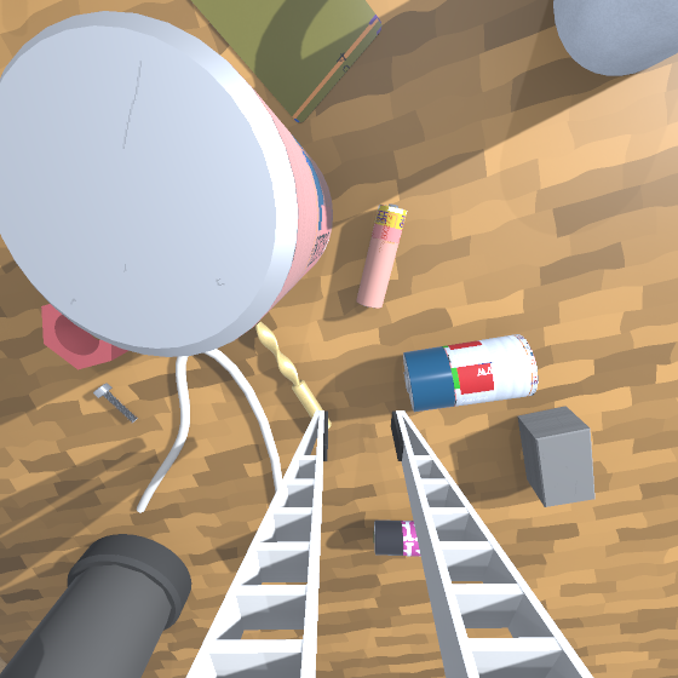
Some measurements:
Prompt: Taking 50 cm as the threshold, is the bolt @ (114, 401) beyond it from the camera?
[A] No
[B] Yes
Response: [A] No

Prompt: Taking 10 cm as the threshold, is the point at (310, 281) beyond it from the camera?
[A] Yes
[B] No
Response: [A] Yes

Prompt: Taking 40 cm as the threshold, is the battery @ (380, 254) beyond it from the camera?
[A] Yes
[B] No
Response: [B] No

